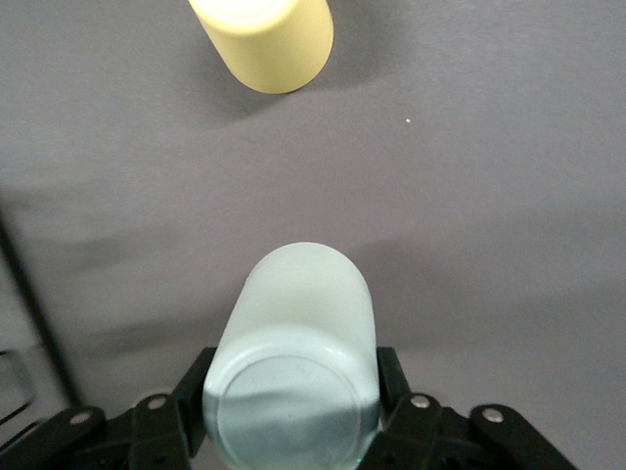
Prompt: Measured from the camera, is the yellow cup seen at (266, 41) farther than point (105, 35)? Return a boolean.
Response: false

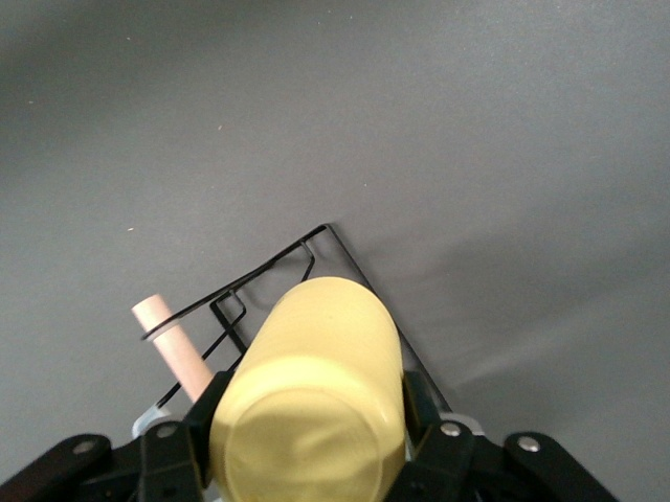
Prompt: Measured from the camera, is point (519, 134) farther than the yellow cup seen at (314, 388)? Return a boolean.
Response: true

